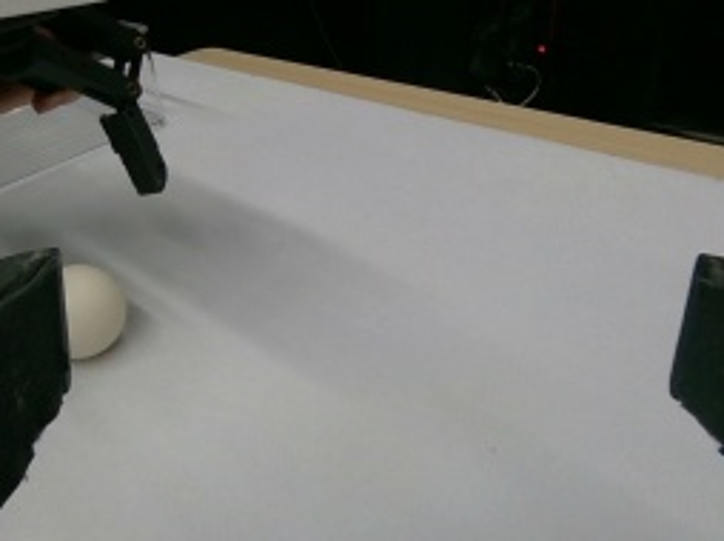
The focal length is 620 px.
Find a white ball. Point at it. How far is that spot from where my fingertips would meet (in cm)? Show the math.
Where the fingertips would meet: pixel (355, 258), depth ≈ 11.2 cm
White ball: pixel (95, 303), depth ≈ 25.6 cm
Ahead = object depth − fingertip depth = 25.6 − 11.2 = 14.4 cm
Right of the fingertips ≈ -9.6 cm
Down from the fingertips ≈ 2.7 cm
Straight-line distance = √(ahead² + right² + down²) = √(14.4² + (-9.6)² + 2.7²) = 17.5 cm
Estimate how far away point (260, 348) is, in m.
0.268
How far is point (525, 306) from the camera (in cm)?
27.5
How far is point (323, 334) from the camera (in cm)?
27.1
